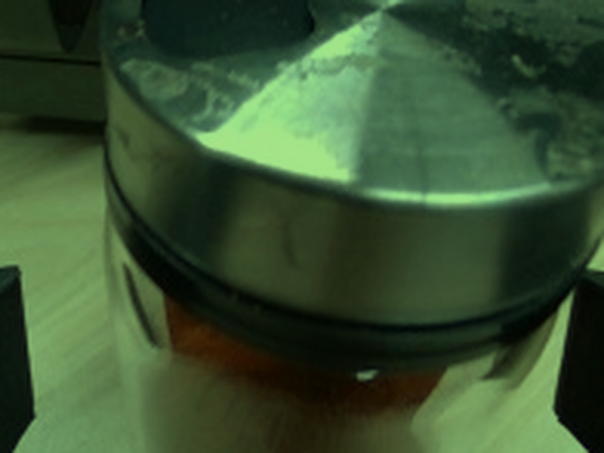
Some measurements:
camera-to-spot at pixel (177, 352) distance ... 6.9 cm
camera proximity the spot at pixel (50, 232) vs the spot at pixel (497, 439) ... the spot at pixel (497, 439)
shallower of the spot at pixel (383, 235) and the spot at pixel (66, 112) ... the spot at pixel (383, 235)
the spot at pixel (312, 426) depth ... 7.8 cm
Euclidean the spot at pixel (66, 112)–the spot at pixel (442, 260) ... 18.8 cm
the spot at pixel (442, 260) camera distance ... 5.6 cm
